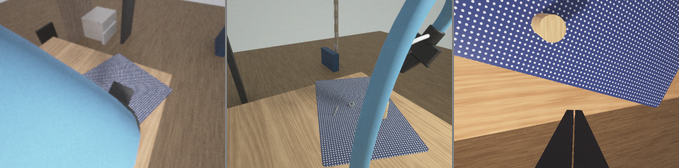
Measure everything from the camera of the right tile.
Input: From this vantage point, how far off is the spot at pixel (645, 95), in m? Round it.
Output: 0.47 metres.
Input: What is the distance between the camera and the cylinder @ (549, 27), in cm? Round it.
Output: 24 centimetres.
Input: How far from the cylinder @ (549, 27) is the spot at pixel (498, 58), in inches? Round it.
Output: 5 inches.
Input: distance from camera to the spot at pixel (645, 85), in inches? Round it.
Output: 18 inches.
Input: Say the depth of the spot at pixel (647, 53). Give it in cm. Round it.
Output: 41 centimetres.
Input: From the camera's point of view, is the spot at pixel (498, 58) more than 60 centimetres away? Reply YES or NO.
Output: NO.
